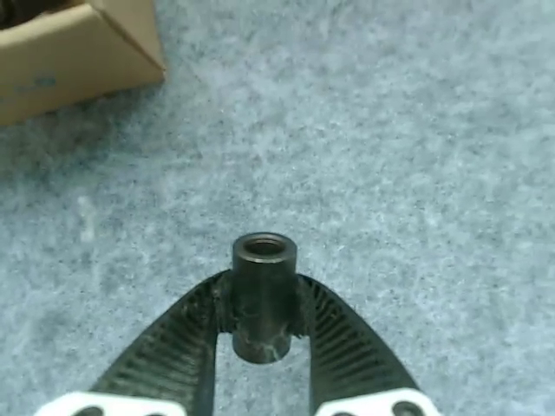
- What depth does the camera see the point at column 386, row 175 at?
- around 15.6 cm
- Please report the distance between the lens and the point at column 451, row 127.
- around 15.4 cm
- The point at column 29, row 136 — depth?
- around 17.3 cm
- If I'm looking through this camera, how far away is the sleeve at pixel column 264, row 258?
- around 10.8 cm
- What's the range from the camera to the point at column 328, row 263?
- around 15.6 cm
